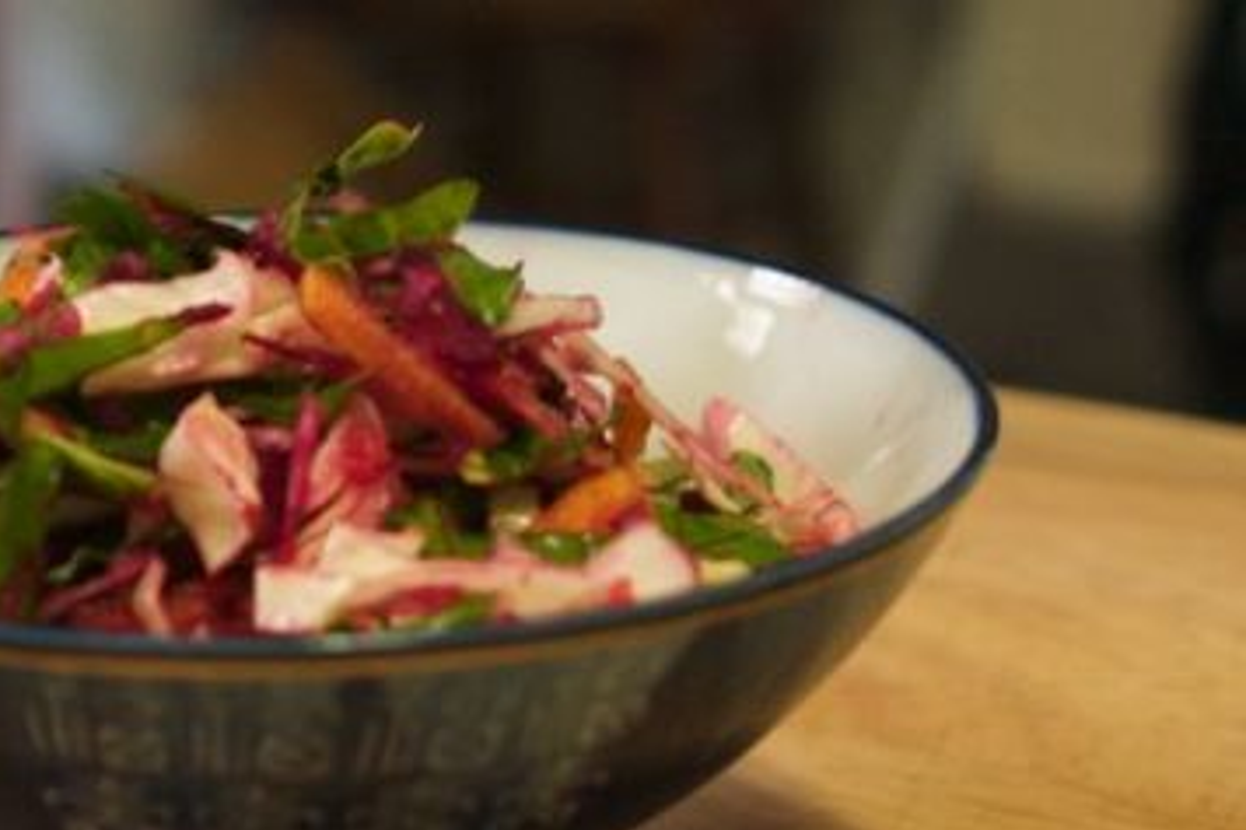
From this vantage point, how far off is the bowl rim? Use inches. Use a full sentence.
The bowl rim lies at roughly 14.7 inches from the camera.
